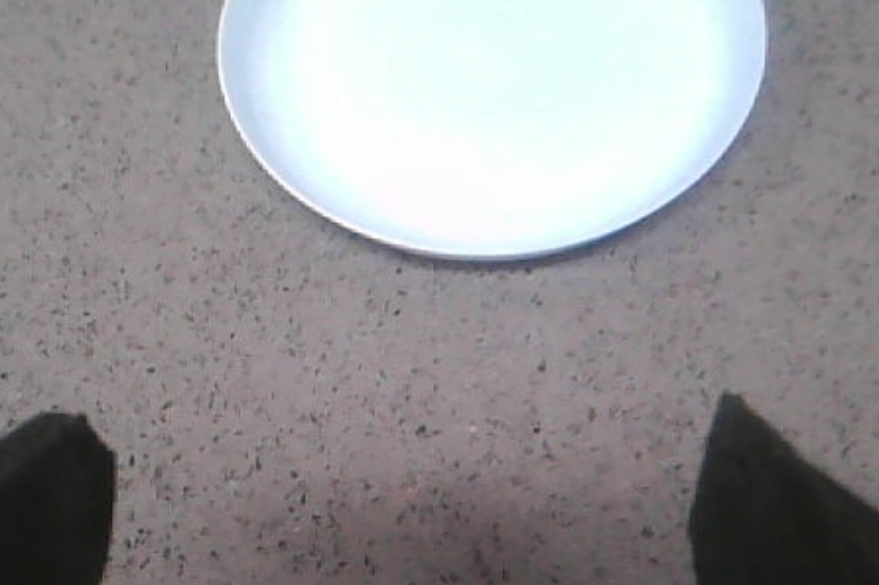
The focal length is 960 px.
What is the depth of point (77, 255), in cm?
31.8
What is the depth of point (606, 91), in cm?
33.3
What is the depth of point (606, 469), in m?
0.272
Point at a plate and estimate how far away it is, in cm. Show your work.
Pixel: (491, 36)
Opposite edges: (217, 50), (765, 50)
Size in pixels = 765 − 217 = 548 px
True size ≈ 18.1 cm
Distance = focal length × true size ÷ size in pixels = 960 × 18.1 ÷ 548 = 31.7 cm
